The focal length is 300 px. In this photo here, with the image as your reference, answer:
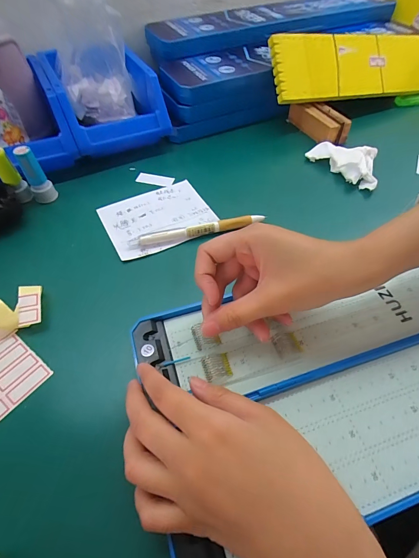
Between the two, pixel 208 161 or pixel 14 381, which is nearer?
pixel 14 381

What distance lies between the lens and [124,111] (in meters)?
0.421

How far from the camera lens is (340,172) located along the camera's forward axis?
0.388 meters

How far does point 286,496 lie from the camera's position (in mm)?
144

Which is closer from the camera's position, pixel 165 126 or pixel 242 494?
pixel 242 494

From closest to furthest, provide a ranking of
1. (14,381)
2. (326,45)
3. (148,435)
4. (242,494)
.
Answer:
(242,494), (148,435), (14,381), (326,45)

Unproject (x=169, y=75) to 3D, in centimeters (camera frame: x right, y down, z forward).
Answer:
(-5.4, -27.6, 42.1)

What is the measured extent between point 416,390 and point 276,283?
0.134 m

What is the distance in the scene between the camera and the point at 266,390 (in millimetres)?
215

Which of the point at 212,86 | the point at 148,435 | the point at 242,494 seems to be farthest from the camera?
the point at 212,86

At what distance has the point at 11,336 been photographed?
258 millimetres

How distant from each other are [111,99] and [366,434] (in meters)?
0.466

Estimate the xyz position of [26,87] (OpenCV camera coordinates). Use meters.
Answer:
(-0.228, -0.238, 0.389)

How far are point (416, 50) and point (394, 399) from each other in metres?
0.573

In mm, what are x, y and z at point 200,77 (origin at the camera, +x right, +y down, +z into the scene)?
(-11, -268, 413)

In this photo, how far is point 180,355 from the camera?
240 mm

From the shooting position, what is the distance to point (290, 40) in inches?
16.76

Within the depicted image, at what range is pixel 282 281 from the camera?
20.8cm

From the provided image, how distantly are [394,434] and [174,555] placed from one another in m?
0.158

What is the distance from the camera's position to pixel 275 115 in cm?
48.2

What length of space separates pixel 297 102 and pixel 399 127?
7.67 inches

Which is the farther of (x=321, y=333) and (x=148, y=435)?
(x=321, y=333)
